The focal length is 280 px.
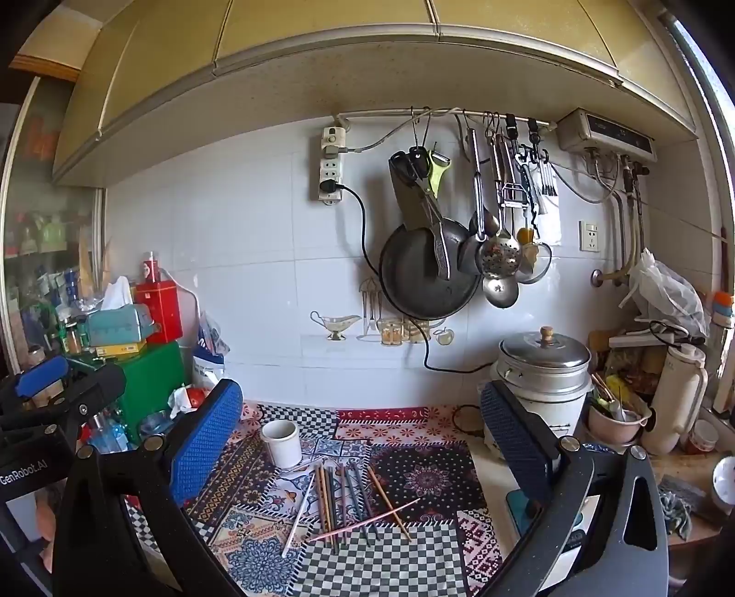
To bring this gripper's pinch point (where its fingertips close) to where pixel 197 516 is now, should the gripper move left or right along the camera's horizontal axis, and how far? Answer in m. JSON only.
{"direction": "left", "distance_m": 0.334}

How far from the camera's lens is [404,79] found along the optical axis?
448mm

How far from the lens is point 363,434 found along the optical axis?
72.4 centimetres

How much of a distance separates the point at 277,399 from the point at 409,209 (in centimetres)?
65.7

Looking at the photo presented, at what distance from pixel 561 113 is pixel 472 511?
925 mm

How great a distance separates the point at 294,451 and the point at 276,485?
0.321ft

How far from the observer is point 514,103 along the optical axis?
471mm

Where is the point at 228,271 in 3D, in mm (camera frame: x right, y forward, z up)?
(-378, 758, 92)

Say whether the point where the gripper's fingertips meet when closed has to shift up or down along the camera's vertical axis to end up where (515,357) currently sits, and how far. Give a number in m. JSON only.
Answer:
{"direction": "down", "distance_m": 0.078}

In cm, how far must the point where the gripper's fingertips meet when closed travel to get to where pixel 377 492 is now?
52.6

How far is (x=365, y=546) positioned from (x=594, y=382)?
71.9 centimetres

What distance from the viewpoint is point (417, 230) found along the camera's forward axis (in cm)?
59.0

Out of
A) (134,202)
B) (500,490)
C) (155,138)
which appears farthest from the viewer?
(134,202)

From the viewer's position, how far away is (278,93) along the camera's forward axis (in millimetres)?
482

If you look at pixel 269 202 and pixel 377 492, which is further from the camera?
pixel 269 202

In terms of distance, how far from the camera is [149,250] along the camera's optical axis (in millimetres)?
782

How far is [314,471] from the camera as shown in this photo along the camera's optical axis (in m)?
0.575

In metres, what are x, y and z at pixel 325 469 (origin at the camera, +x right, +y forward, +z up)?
(-0.080, 0.584, -0.389)

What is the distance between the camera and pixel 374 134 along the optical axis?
63.5cm

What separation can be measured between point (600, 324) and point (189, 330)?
52.03 inches

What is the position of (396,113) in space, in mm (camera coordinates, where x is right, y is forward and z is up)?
(88, 563, 451)

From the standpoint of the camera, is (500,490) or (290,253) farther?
(290,253)

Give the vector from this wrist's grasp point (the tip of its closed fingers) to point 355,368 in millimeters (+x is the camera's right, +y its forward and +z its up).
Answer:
(-11, 636, -143)

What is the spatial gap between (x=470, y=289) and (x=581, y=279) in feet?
1.255

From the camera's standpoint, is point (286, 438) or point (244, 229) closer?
point (286, 438)

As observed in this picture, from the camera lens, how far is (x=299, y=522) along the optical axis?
0.421m

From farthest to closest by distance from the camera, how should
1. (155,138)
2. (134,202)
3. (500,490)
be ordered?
(134,202)
(155,138)
(500,490)
